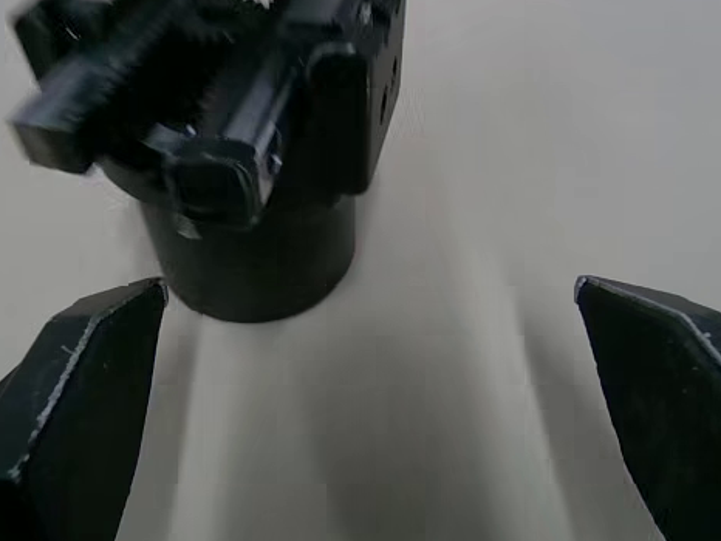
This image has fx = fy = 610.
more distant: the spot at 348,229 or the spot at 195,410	the spot at 348,229
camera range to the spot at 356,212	6 inches
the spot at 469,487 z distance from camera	4 inches
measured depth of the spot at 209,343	5 inches
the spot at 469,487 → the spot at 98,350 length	3 inches
